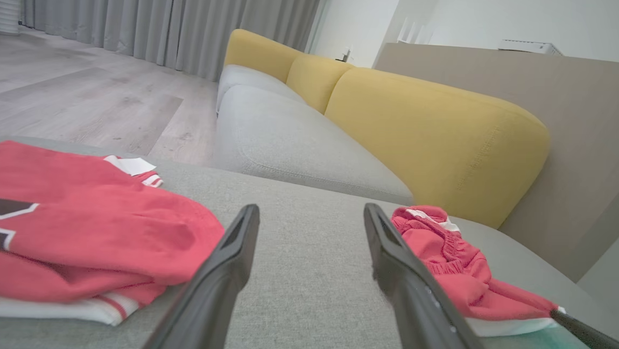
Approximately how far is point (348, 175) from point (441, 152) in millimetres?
327

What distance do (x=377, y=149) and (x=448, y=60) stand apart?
2.030 feet

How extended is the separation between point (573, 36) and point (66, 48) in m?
3.589

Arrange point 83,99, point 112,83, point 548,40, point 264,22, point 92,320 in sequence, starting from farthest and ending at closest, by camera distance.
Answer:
point 264,22 > point 112,83 > point 83,99 > point 548,40 > point 92,320

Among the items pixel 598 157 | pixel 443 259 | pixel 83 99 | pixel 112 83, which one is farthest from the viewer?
pixel 112 83

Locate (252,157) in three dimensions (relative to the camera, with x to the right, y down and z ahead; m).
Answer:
(-0.133, -0.040, 0.623)

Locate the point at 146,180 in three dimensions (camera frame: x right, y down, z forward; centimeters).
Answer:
(-17.5, 0.6, 28.0)

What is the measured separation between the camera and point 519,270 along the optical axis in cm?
43.6

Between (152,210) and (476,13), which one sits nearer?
(152,210)

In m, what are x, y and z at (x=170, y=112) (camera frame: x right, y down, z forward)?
(-0.909, -0.406, 1.750)

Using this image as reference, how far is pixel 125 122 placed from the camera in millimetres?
1374

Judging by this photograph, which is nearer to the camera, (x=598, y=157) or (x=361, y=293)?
(x=361, y=293)

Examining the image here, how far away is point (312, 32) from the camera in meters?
3.386

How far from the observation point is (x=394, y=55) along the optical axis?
1725mm

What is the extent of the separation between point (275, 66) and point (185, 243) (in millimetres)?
2750

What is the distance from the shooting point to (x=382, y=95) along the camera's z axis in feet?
3.836

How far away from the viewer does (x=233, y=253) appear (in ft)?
0.252

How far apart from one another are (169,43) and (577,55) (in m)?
3.582

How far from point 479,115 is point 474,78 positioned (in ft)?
1.681

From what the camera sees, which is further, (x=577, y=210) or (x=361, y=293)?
(x=577, y=210)

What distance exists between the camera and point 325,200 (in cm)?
42.4

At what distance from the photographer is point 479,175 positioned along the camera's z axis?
728 millimetres

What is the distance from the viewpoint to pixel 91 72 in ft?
6.445
